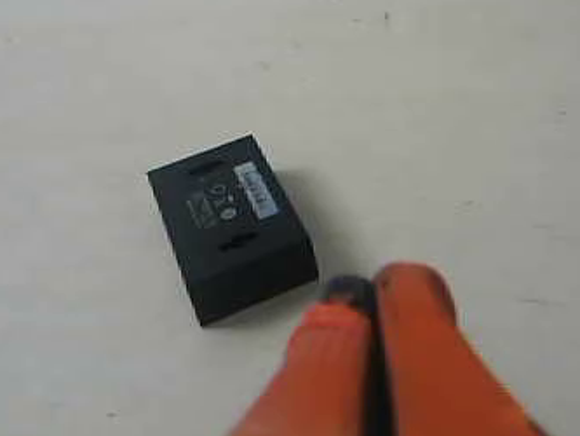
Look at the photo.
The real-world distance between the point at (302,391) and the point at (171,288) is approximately 30.4 centimetres.
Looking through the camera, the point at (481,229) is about 37.6 centimetres away.
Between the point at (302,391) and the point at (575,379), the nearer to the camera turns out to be the point at (302,391).
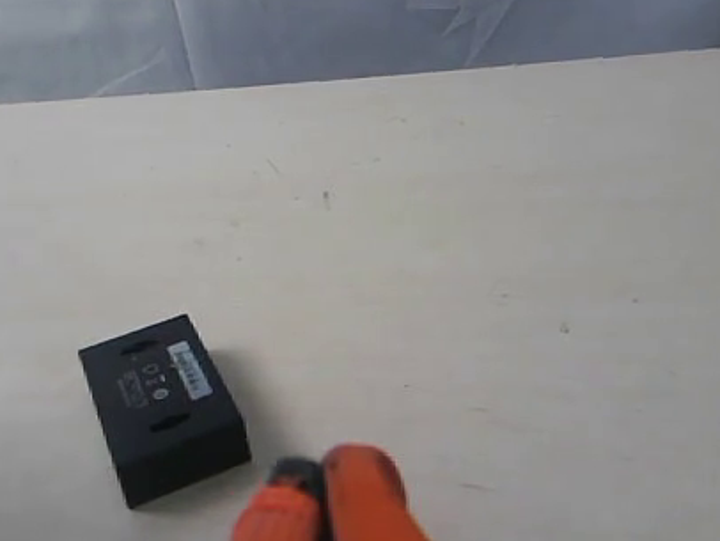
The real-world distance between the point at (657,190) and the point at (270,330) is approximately 23.9 centimetres.
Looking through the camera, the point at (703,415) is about 36.4 centimetres away.
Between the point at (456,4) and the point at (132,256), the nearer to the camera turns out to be the point at (132,256).
